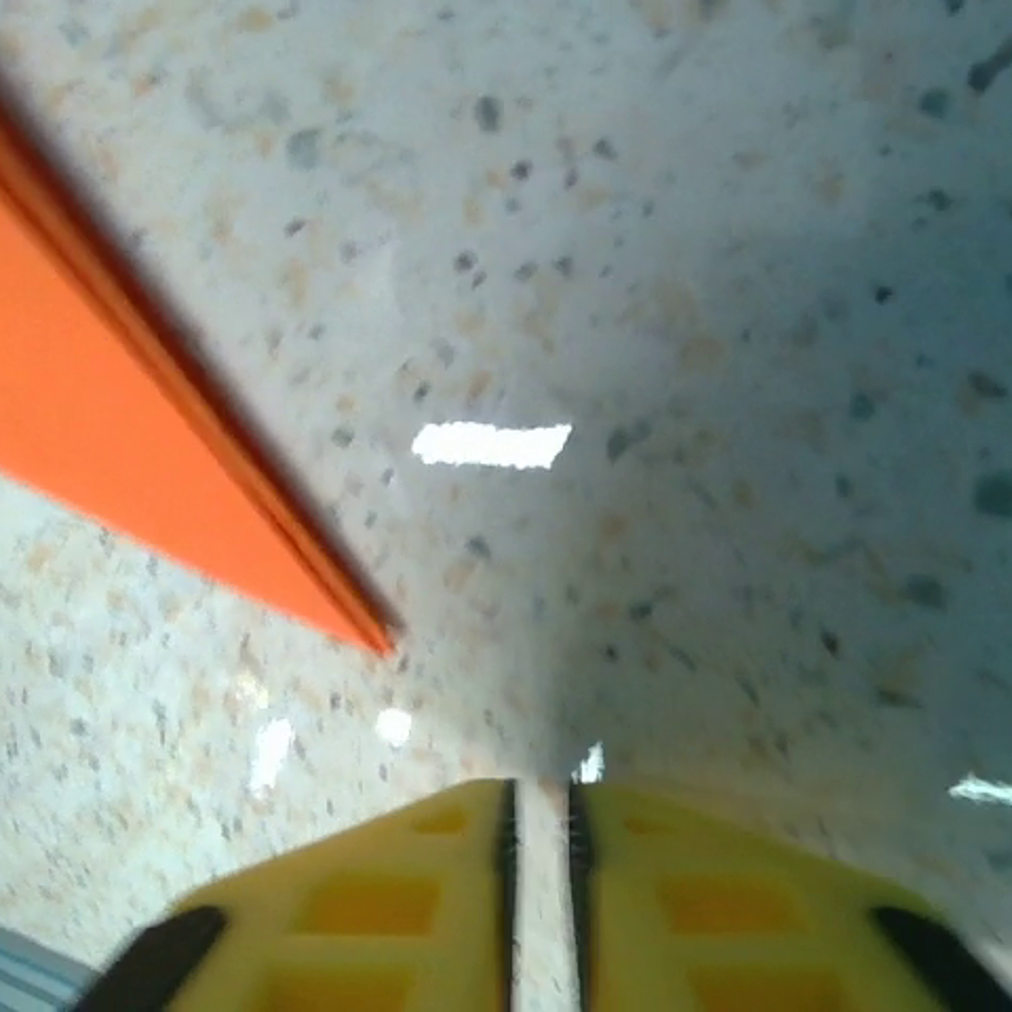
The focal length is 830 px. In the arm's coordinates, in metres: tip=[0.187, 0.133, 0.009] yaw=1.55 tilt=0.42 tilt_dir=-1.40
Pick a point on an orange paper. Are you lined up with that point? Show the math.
Orange paper: at (7, 336)
Where the gripper would land: (563, 783)
Offset right in the picture ~ -0.072 m
Offset up in the picture ~ 0.047 m
Picture right, in the arm's axes = (cos(yaw), sin(yaw)) = (cos(1.55), sin(1.55)) = (0.021, 1.000)
Picture up, in the arm's axes = (-sin(yaw), cos(yaw)) = (-1.000, 0.021)
Move = offset right * picture right + offset up * picture up = -0.072 * (0.021, 1.000) + 0.047 * (-1.000, 0.021) = (-0.049, -0.071) m
Target = tip + move = (0.187, 0.133) + (-0.049, -0.071) = (0.138, 0.062) m
Length of the move = sqrt((-0.049)**2 + (-0.071)**2) = 0.086 m
Lined up (within 0.02 m)? 0.086 >= 0.02, so no
